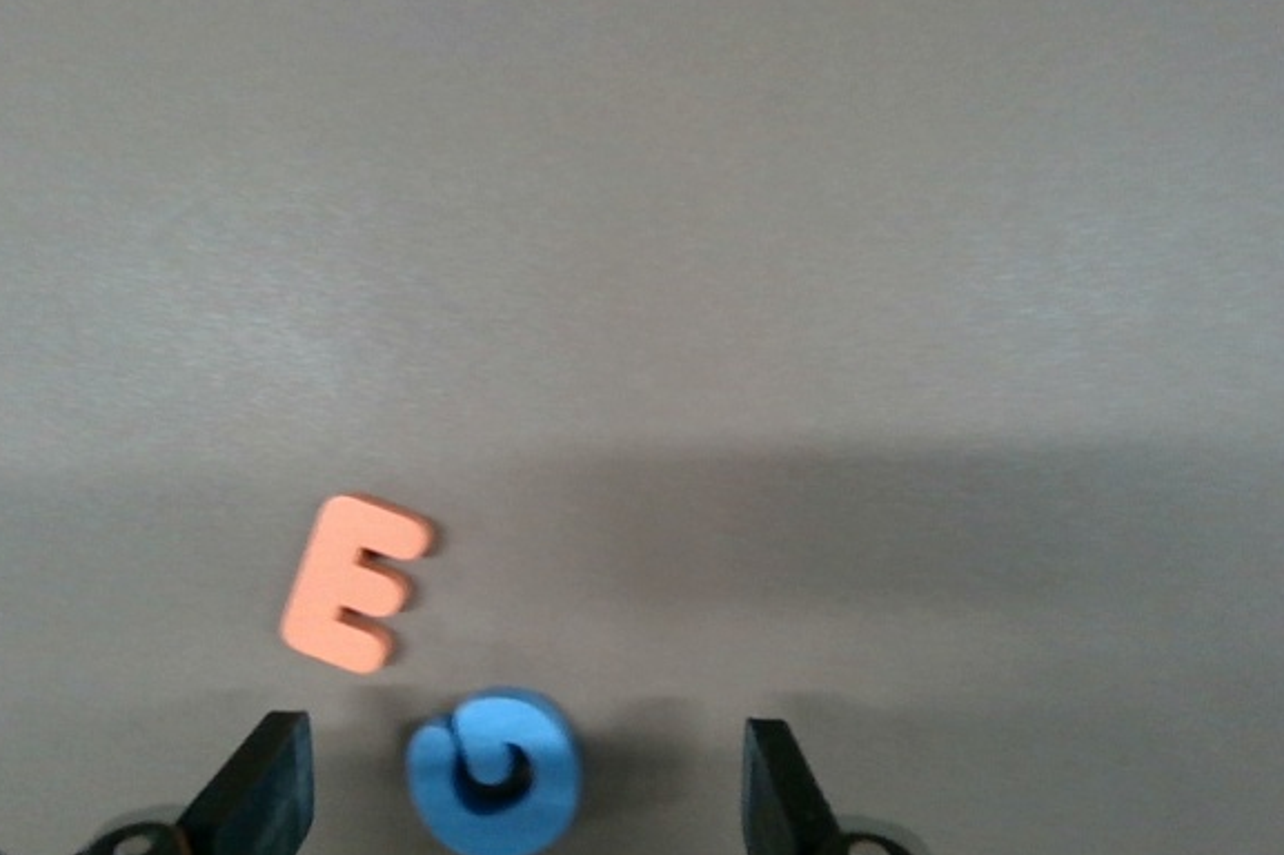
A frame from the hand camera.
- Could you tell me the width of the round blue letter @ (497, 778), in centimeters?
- 3.3 centimeters
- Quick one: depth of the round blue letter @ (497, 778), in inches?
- 6.5 inches
